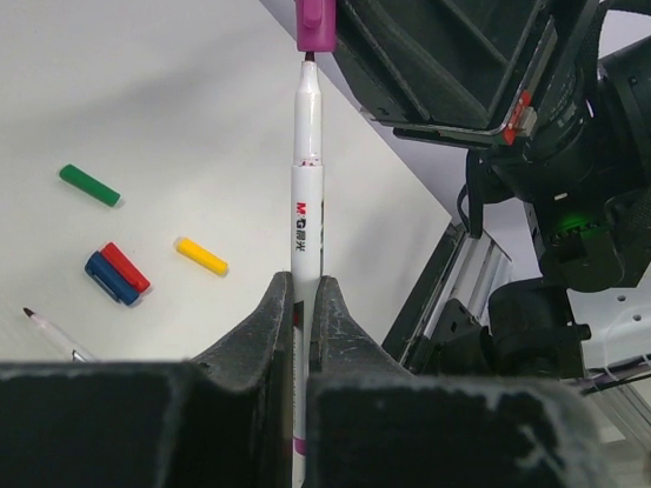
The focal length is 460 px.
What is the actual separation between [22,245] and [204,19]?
360 millimetres

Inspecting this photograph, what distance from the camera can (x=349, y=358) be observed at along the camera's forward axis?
84mm

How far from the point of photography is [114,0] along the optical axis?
45.2 cm

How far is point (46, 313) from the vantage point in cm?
28.0

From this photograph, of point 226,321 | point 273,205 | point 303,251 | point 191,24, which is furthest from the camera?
point 191,24

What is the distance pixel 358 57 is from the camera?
0.488 feet

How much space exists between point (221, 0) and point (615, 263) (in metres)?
0.538

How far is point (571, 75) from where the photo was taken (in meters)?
0.194

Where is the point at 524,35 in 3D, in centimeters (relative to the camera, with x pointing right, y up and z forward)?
(7.1, 7.4, 16.0)

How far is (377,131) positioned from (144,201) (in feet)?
1.334

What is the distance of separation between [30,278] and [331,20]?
0.256 metres

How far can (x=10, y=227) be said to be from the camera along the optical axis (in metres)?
0.290

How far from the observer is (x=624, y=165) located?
249mm

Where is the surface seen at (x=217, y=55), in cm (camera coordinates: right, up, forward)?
(-12.2, 21.2, 51.2)

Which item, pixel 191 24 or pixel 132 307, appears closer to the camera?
pixel 132 307

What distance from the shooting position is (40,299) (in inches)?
11.08

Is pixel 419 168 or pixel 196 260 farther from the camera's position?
pixel 419 168

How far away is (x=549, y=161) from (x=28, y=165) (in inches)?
13.01

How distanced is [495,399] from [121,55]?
47.5 cm

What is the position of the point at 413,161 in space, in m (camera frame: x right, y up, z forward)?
(0.131, 0.122, 0.680)

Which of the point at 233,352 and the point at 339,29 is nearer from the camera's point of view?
the point at 233,352

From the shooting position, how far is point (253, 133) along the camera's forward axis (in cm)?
48.4

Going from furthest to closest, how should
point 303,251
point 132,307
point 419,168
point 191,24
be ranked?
point 419,168 > point 191,24 > point 132,307 > point 303,251
